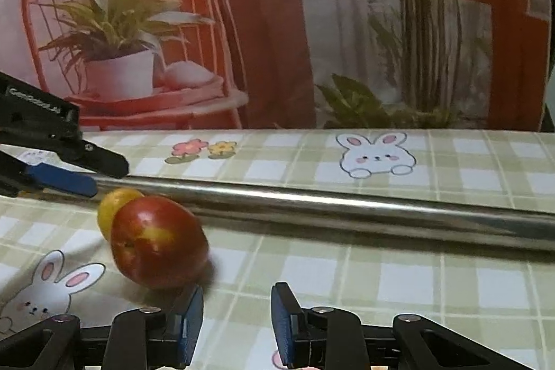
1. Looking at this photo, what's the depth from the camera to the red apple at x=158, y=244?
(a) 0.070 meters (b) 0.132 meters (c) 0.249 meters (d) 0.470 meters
(c)
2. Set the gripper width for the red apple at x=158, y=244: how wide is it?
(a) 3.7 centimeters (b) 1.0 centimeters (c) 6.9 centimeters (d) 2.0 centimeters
(c)
